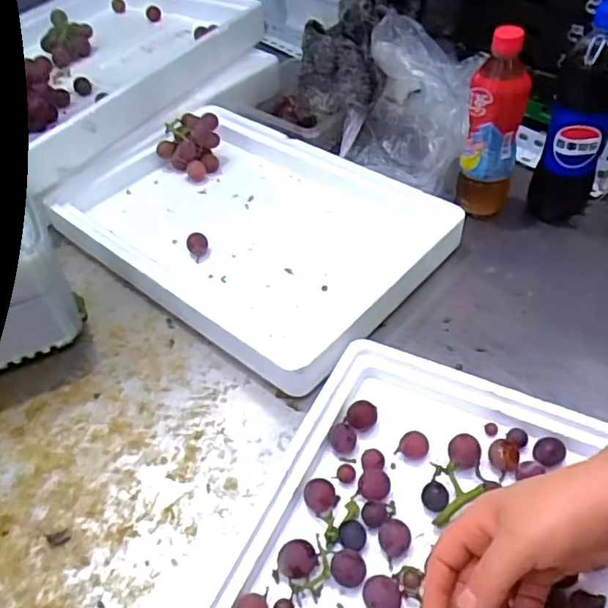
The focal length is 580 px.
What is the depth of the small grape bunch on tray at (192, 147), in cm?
80.3
